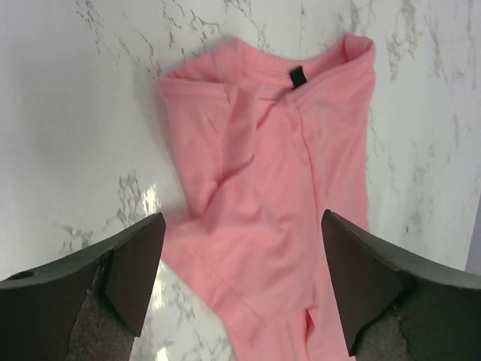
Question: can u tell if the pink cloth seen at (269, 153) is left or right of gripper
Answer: For the pink cloth seen at (269, 153), it's right.

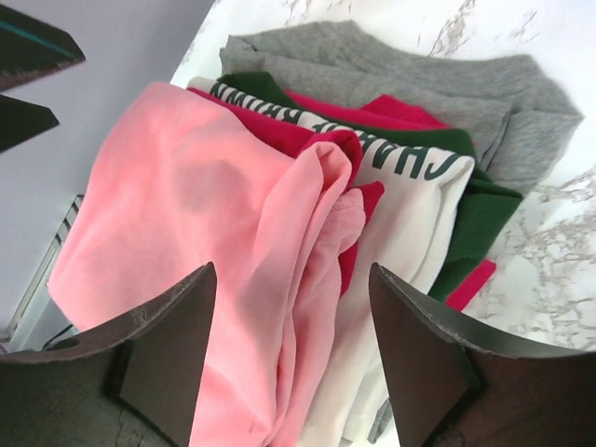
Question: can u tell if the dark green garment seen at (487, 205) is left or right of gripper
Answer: For the dark green garment seen at (487, 205), it's right.

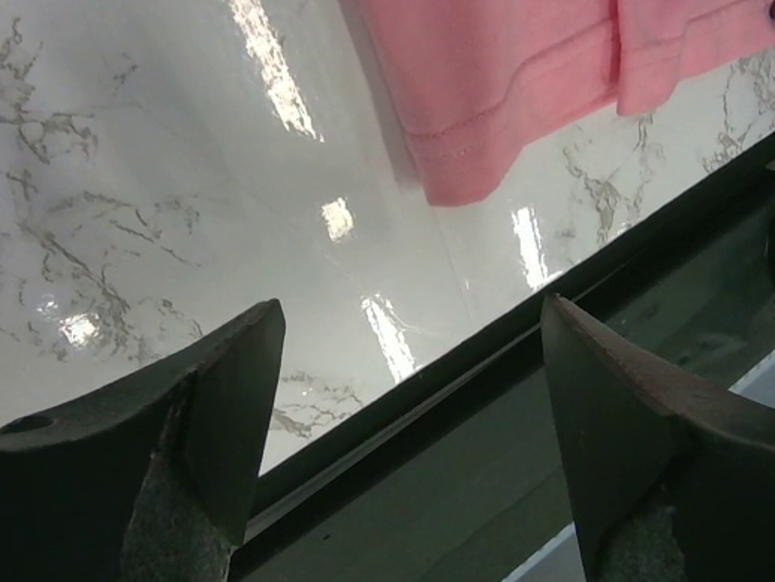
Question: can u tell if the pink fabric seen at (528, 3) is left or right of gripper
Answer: For the pink fabric seen at (528, 3), it's right.

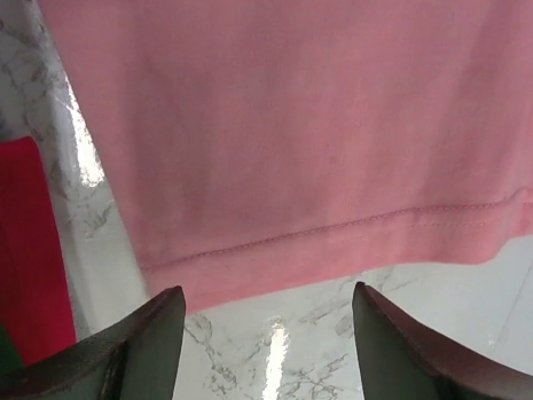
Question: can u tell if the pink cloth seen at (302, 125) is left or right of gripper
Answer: For the pink cloth seen at (302, 125), it's right.

